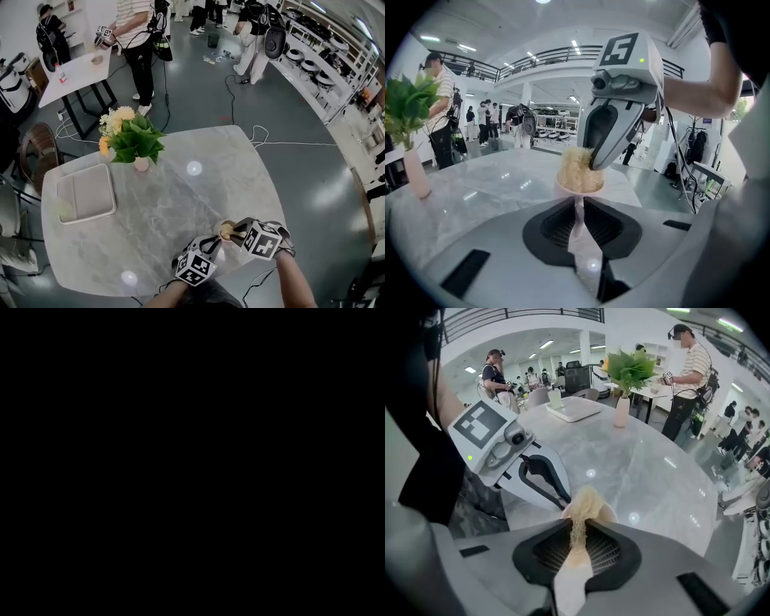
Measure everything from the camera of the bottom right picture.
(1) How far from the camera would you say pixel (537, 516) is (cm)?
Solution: 21.3
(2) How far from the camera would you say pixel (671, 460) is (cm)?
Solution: 27.6
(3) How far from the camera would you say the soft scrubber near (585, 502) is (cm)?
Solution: 10.2
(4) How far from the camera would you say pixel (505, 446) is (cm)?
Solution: 11.7
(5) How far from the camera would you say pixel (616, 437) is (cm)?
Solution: 36.7
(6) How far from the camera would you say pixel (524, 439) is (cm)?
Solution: 13.0
